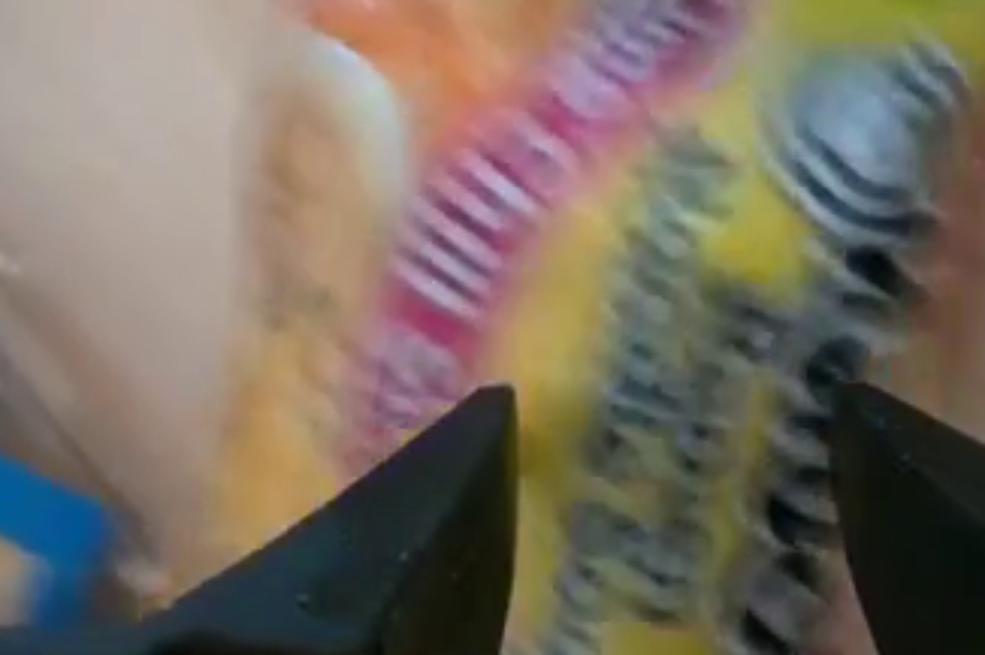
Guess how far the packet at x=617, y=116 is from the lens.
121 millimeters.

In the left-right direction, how far is the packet at x=617, y=116 from the fingers?
Left 7 millimeters.

vertical offset of the packet at x=617, y=116 from the tool axis in the gripper's frame?
Up 29 millimeters.

